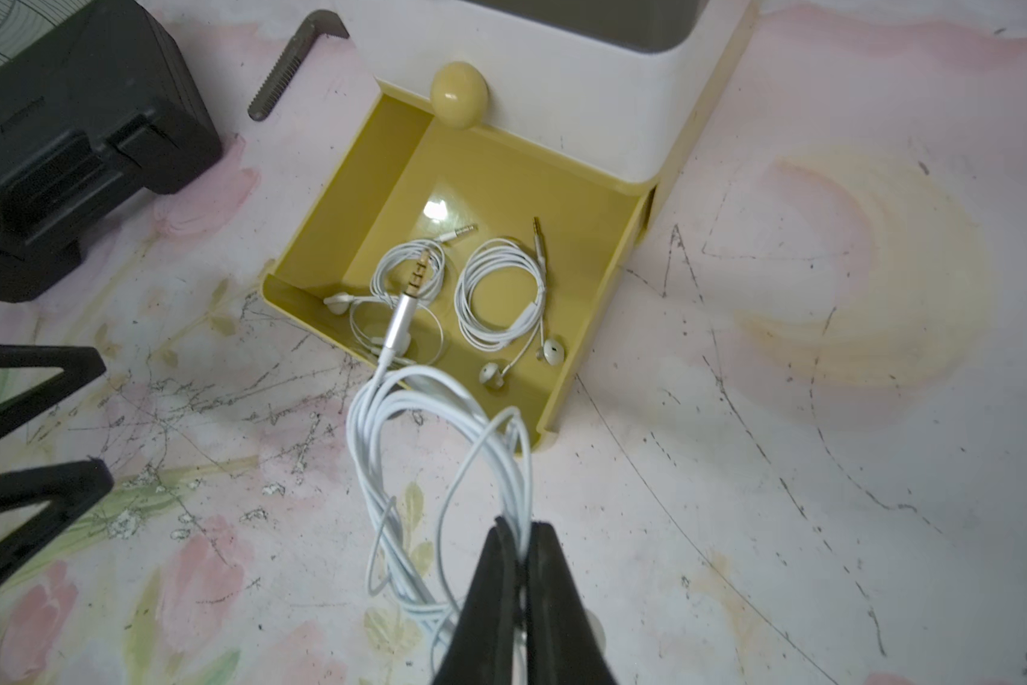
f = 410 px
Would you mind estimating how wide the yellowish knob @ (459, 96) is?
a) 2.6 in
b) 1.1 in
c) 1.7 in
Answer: b
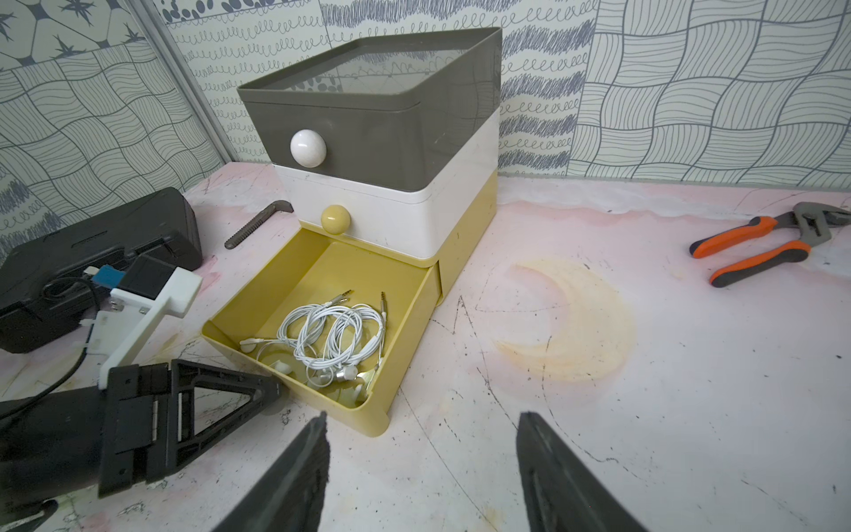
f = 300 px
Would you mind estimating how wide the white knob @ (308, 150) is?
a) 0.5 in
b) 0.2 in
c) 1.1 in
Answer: c
